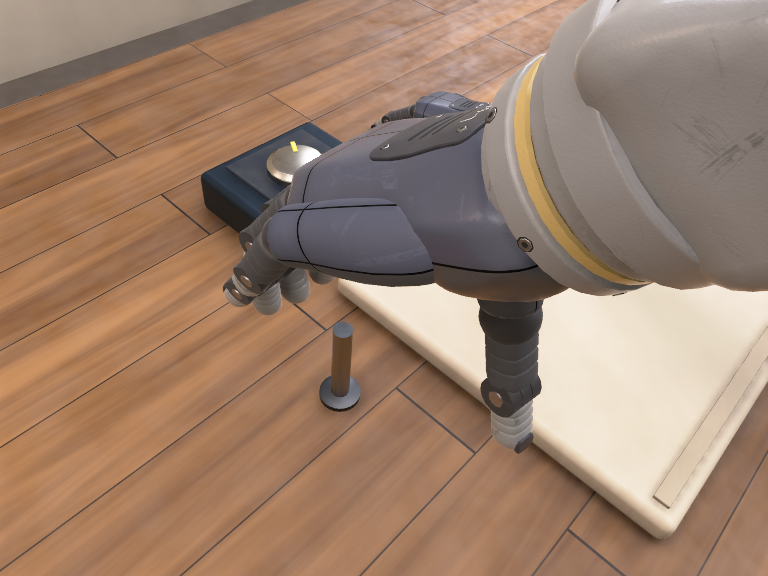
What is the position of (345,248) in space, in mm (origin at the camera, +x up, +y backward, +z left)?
(11, -175, 11)

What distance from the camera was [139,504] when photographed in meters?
0.480

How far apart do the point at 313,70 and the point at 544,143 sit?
0.866m

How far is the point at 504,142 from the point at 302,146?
578mm

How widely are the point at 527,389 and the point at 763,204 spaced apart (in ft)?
0.490

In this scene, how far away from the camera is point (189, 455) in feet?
1.674

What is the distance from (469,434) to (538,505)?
78mm

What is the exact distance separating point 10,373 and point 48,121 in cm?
38.8

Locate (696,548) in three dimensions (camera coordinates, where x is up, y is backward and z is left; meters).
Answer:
(-0.201, -0.491, -0.241)

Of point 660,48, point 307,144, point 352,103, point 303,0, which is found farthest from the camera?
point 303,0

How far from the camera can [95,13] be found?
6.556 ft

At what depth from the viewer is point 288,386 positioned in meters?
0.561

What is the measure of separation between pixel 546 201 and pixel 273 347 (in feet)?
1.585

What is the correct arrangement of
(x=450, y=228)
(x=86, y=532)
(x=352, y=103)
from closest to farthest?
(x=450, y=228)
(x=86, y=532)
(x=352, y=103)

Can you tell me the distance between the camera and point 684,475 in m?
0.499

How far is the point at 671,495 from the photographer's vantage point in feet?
1.597

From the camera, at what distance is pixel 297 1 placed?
2.304 metres

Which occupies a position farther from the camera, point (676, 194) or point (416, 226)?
point (416, 226)

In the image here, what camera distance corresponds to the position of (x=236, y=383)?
22.01 inches

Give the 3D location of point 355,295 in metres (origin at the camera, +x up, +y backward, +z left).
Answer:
(-0.007, -0.615, 0.027)

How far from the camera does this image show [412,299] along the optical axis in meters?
0.607

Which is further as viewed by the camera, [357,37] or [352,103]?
[357,37]
